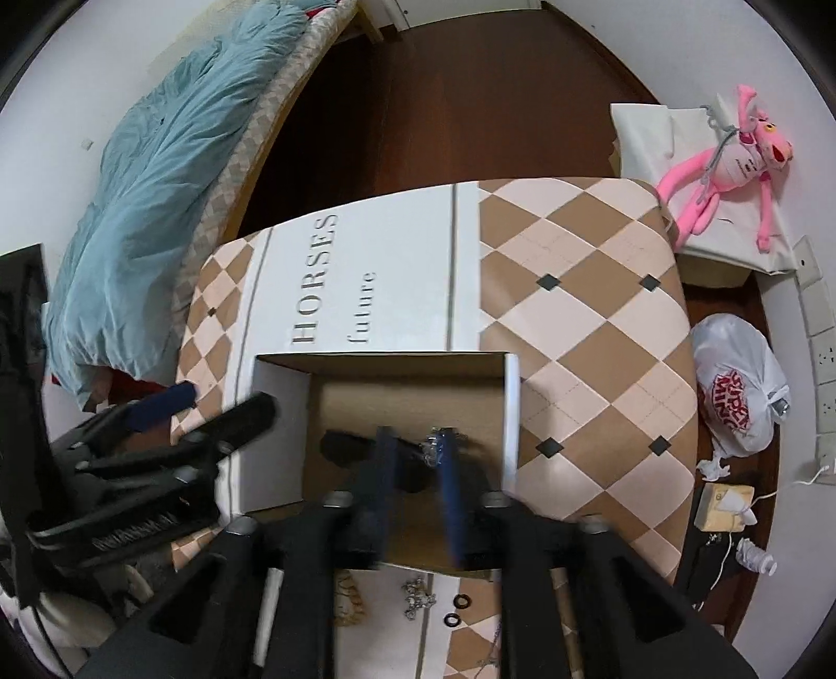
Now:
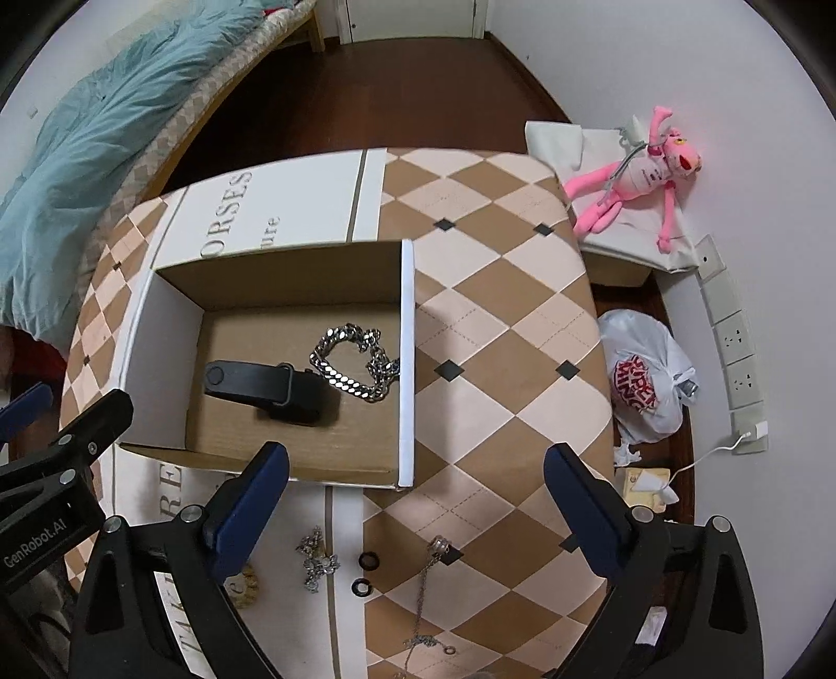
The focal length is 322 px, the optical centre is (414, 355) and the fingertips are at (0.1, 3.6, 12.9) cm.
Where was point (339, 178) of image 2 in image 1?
[431, 223]
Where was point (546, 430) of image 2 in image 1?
[631, 503]
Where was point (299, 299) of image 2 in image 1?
[404, 375]
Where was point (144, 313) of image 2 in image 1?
[252, 385]
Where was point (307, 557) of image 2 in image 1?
[409, 595]
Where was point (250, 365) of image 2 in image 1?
[359, 440]
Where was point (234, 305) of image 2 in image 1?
[340, 374]
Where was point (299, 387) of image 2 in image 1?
[407, 475]
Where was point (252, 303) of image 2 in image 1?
[358, 373]
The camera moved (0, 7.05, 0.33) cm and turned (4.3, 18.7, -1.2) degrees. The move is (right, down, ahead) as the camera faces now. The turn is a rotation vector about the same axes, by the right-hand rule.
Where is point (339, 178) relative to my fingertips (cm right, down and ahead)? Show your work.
Same point in image 1: (431, 223)
Lens distortion: too large to triangulate
Depth ≈ 26.8 cm
Right of the camera ≈ -7.2 cm
Down from the camera ≈ -16.8 cm
From the fingertips = (right, down, depth) - fingertips = (-7.2, -16.8, 26.8) - (0.1, 3.6, 12.9) = (-7.3, -20.4, 13.9) cm
Would closing now pinch that exact spot? no
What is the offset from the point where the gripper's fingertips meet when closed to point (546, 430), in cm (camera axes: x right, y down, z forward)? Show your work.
Same point in image 1: (631, 503)
Lens distortion: too large to triangulate
Depth ≈ 19.6 cm
Right of the camera ≈ 8.7 cm
Down from the camera ≈ 5.0 cm
From the fingertips = (right, down, depth) - fingertips = (8.7, 5.0, 19.6) - (0.1, 3.6, 12.9) = (8.6, 1.4, 6.7) cm
Would closing now pinch that exact spot? no
